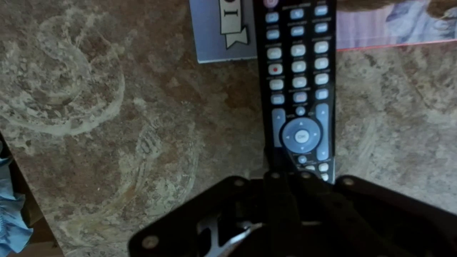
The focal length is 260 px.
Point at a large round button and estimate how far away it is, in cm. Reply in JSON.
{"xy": [300, 136], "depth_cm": 15.8}
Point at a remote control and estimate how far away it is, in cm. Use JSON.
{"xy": [295, 24], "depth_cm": 14.1}
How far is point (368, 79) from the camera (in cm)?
18.6
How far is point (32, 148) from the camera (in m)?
0.23
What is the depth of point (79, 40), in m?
0.19
